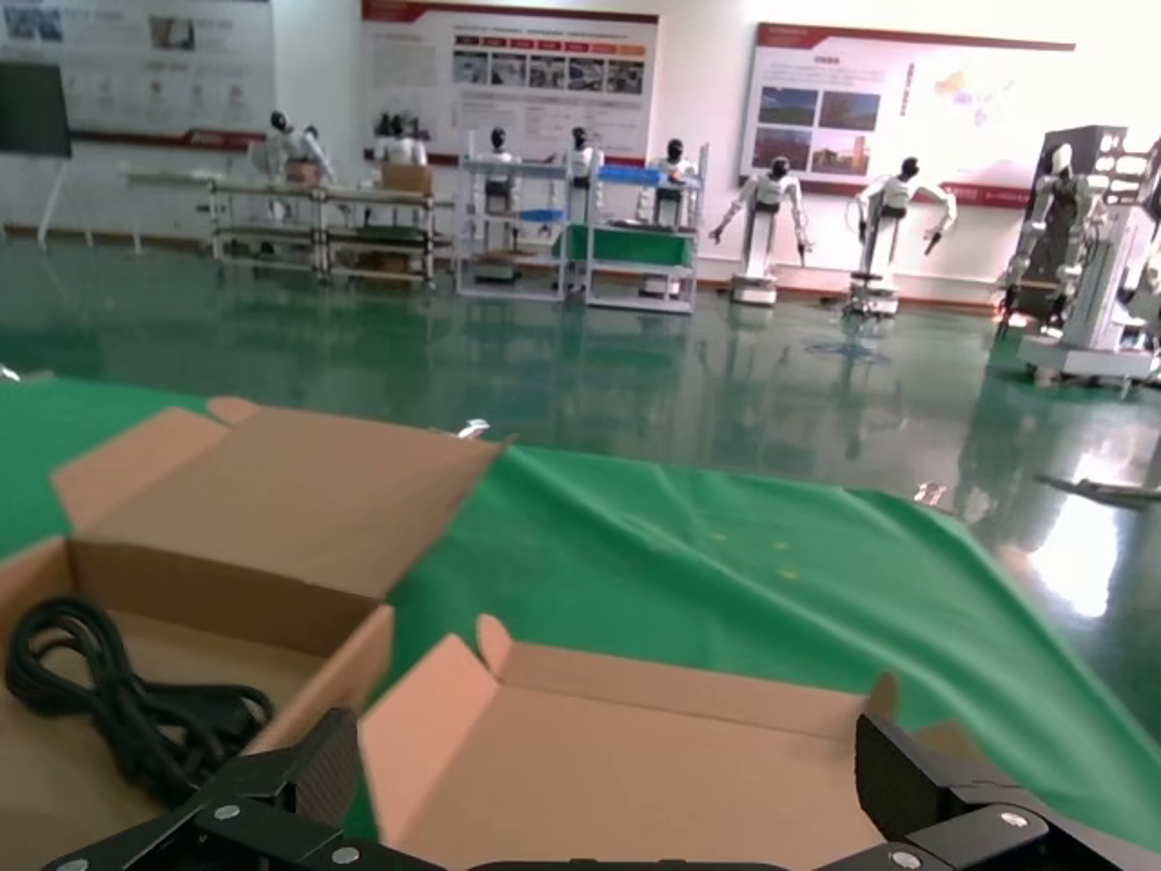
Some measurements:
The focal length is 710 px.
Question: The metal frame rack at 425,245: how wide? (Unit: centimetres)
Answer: 84.0 centimetres

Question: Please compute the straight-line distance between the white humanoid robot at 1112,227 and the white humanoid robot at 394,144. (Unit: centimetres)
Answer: 433.3 centimetres

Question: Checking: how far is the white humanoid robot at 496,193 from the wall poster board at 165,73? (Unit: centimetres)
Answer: 268.2 centimetres

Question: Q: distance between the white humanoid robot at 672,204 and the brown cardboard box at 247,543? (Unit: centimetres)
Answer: 445.4 centimetres

